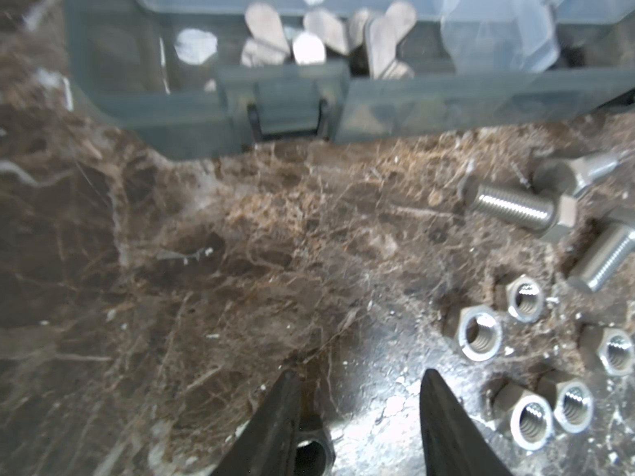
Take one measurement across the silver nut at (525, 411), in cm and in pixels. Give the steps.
Physical size ≈ 2.2 cm
Opposite edges: (510, 436), (536, 394)
Apparent size = √((536 - 510)² + (436 - 394)²) = 49 px
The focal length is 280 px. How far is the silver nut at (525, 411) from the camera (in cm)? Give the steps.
Distance = focal length · physical size / apparent size = 280 · 2.2 / 49 = 12.6 cm
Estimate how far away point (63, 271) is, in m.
0.103
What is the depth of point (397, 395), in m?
0.128
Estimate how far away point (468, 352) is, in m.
0.127
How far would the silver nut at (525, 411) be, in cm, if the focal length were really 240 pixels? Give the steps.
Distance = focal length · physical size / apparent size = 240 · 2.2 / 49 = 10.8 cm
